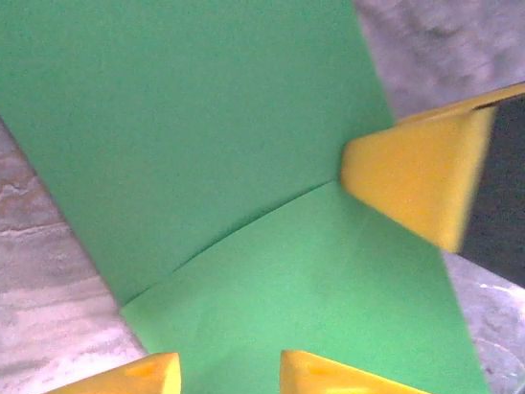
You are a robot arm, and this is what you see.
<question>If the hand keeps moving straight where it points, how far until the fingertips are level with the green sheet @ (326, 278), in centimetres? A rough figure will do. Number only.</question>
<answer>6</answer>
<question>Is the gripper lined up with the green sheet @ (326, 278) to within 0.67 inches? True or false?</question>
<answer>False.</answer>
